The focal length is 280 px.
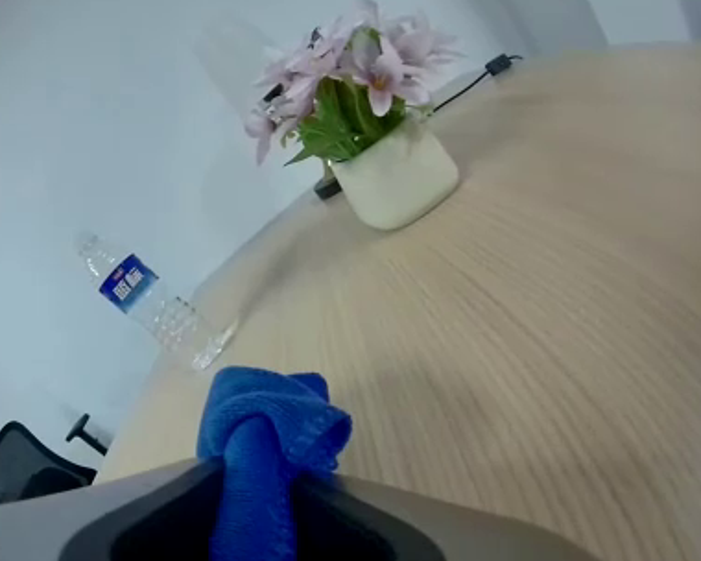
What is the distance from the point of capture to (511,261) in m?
0.17

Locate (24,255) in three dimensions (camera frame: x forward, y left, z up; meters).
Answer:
(0.603, 1.206, 0.164)

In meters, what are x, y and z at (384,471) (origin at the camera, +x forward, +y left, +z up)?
(0.111, -0.020, -0.084)

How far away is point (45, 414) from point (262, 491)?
6.990 feet

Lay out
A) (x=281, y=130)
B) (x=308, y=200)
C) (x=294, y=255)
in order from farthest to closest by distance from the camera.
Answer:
(x=308, y=200), (x=294, y=255), (x=281, y=130)

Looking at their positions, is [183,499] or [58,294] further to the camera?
[58,294]

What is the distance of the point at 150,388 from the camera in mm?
372

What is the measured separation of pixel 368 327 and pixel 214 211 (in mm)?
726

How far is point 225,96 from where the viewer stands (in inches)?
18.11

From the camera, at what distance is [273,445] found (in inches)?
3.27

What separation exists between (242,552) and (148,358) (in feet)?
3.90

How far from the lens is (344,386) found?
0.17 metres

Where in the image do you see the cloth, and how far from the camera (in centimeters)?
[262, 430], 8.5 centimeters

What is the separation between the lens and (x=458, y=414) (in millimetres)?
118

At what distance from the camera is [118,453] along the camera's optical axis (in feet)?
0.84

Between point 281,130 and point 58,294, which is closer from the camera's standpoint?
point 281,130

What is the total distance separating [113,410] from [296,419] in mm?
1622

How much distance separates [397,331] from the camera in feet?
0.59
